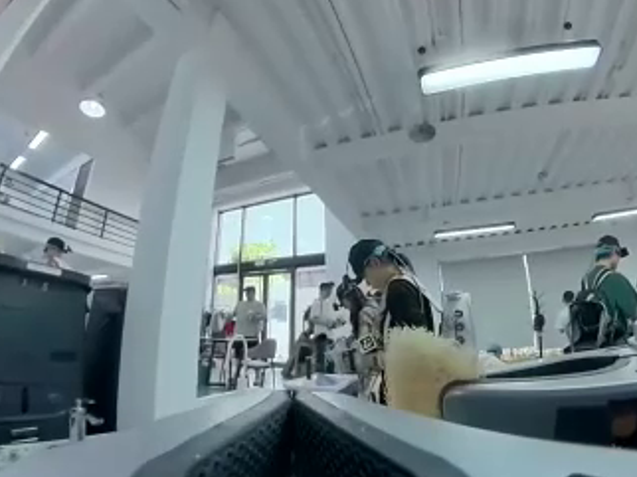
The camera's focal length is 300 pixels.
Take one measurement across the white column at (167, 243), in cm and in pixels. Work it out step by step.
Physical size ≈ 33.1 cm
Edge pixels: (136, 240), (209, 248)
Size in pixels = √((209 − 136)² + (248 − 240)²) = 73 px
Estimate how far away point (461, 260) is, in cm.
436.4
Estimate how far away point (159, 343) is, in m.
1.07
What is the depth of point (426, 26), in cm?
168.9
